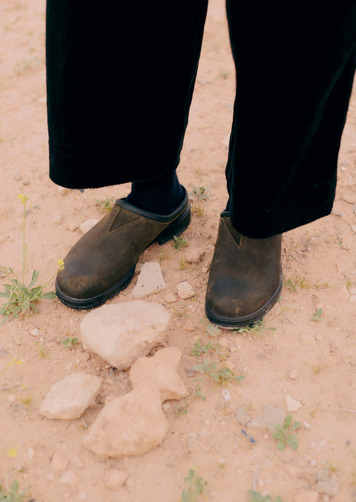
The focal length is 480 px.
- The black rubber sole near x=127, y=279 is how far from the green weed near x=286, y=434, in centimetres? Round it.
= 38
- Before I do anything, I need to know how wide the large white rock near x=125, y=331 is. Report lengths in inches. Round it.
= 5
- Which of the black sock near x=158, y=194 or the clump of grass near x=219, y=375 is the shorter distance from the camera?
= clump of grass
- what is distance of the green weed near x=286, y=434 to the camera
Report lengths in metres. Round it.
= 0.67
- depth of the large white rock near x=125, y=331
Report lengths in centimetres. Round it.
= 72
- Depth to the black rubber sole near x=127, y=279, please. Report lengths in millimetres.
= 875
